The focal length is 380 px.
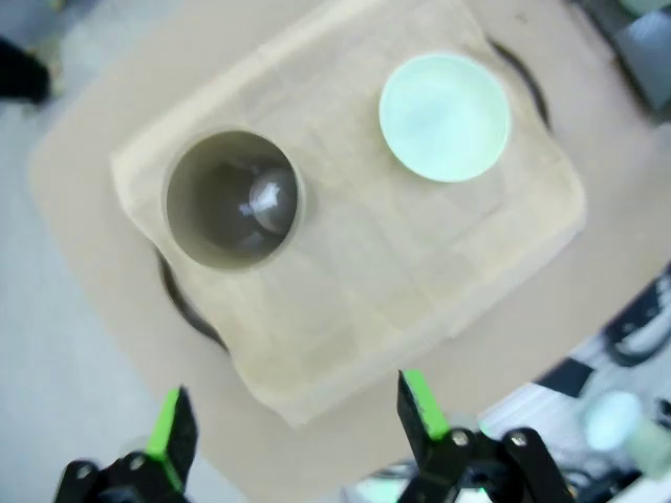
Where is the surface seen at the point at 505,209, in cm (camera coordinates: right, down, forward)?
(17.7, -5.1, 34.7)

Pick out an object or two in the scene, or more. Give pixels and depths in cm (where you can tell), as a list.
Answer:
- tan cup (233, 198)
- mint-green bowl (446, 117): 33.3 cm

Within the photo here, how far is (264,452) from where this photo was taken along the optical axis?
1.384ft

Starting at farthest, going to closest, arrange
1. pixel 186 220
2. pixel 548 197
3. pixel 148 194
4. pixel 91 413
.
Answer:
1. pixel 91 413
2. pixel 148 194
3. pixel 548 197
4. pixel 186 220

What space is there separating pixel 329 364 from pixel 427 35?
13.70 inches

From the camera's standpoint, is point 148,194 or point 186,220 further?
point 148,194

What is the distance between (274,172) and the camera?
1.190 feet

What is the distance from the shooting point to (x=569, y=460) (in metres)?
0.556

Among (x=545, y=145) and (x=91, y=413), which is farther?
(x=91, y=413)

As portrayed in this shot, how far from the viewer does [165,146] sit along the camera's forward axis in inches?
13.93

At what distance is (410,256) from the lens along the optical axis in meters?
0.366

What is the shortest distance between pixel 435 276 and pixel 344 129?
0.551 ft

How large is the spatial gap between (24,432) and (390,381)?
7.222 feet

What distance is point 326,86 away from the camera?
34.5 cm

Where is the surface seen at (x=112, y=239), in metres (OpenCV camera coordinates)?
(-0.248, -0.024, 0.391)

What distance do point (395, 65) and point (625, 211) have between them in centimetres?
31.3

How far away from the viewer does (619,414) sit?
484mm

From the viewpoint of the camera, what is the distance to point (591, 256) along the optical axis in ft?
1.177
